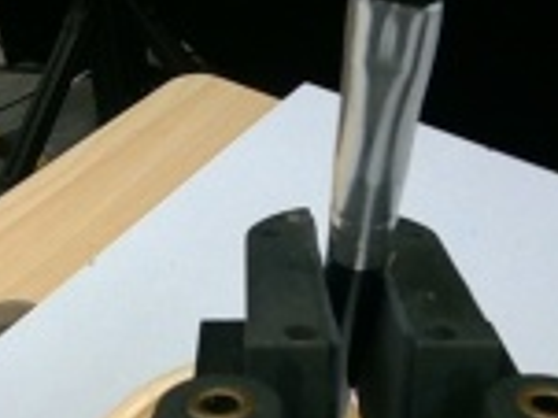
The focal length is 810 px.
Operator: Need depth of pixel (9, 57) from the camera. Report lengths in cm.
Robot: Roughly 152.6 cm from the viewpoint.
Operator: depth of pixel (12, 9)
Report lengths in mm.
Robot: 1448 mm from the camera.
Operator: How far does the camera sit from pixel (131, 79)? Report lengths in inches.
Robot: 58.2 in, roughly.
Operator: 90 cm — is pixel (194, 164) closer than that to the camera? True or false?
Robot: True.
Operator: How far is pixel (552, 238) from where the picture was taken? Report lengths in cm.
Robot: That's 40.7 cm.
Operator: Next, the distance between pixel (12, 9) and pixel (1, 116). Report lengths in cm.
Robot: I'd say 28.0 cm.
